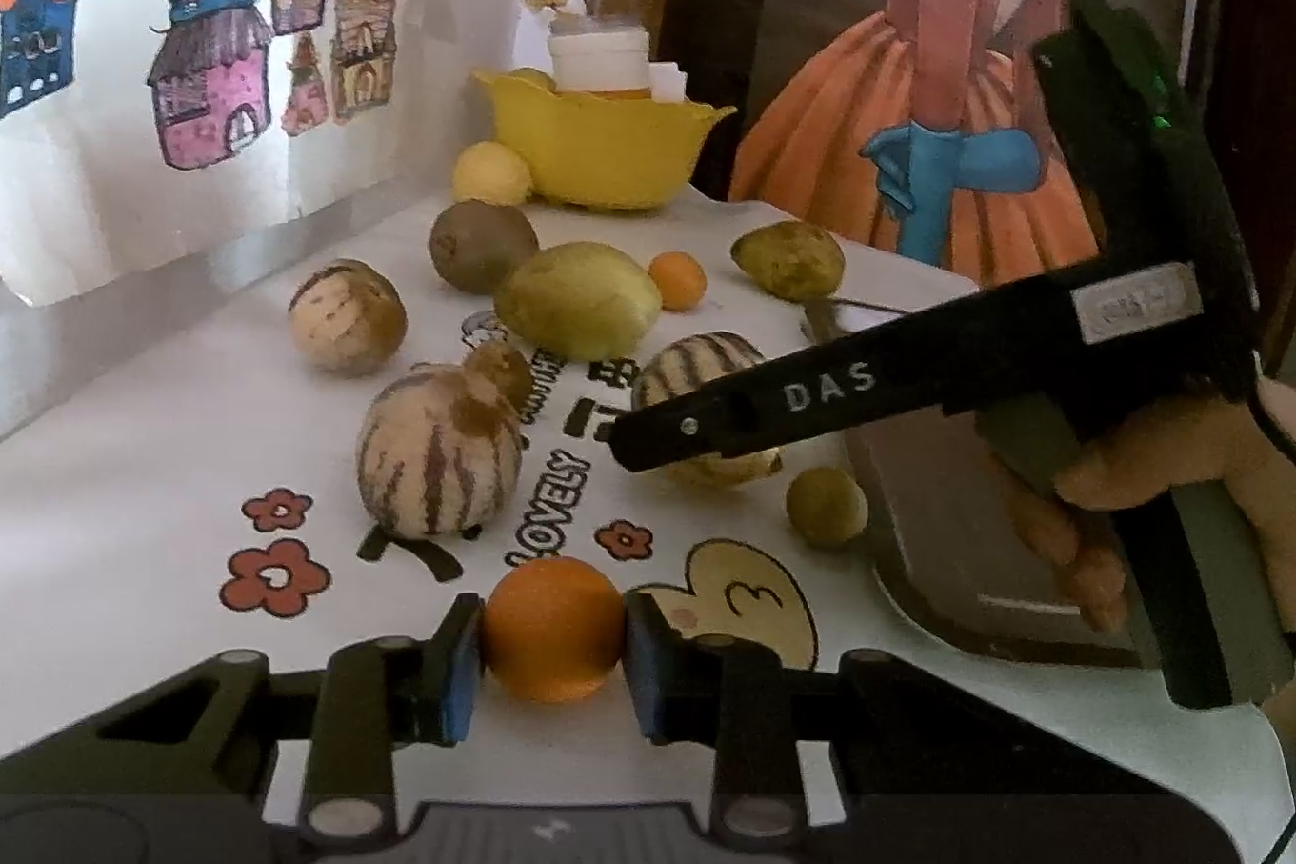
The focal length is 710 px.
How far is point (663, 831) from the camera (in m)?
0.057
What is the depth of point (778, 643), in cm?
18.7
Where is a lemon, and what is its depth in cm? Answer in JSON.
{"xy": [490, 174], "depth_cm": 49.2}
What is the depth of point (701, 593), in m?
0.202
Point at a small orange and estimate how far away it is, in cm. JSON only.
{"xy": [554, 621], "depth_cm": 13.2}
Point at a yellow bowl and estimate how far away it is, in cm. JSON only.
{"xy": [596, 152], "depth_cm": 50.5}
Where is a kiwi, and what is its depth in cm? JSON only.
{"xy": [480, 243], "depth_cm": 35.1}
